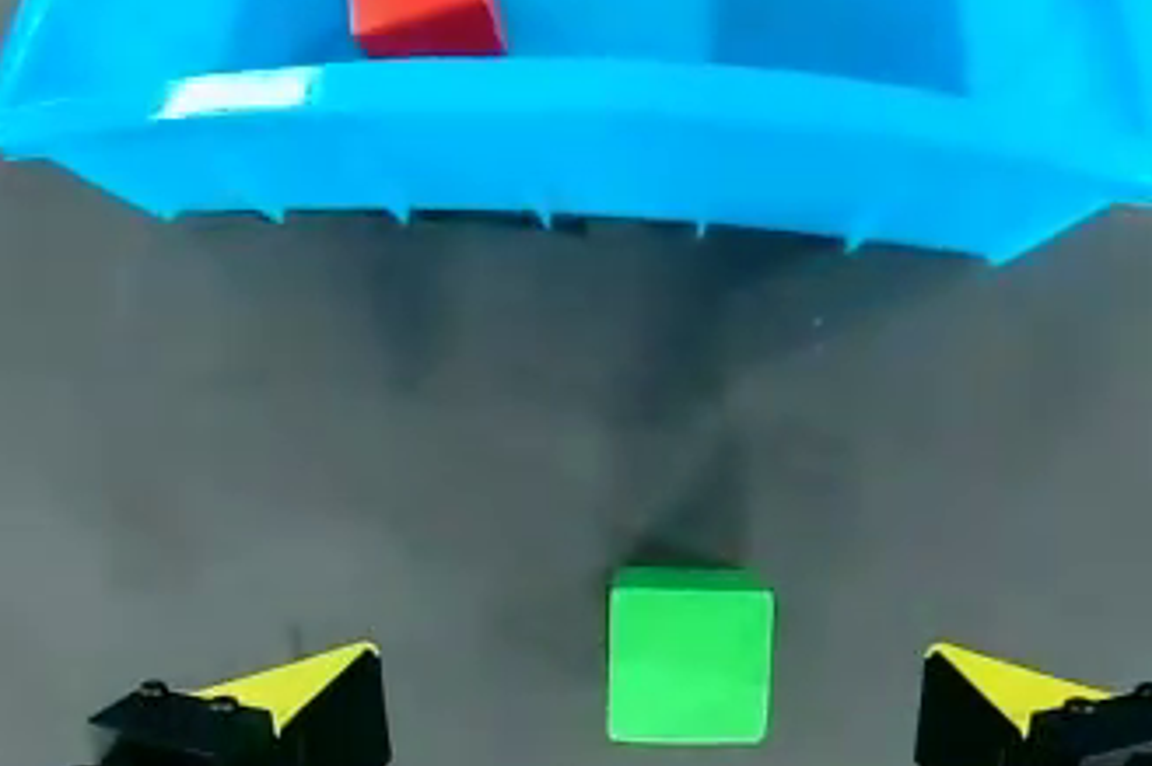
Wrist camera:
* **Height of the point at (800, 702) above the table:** 0 centimetres
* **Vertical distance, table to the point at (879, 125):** 7 centimetres
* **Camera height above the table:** 16 centimetres
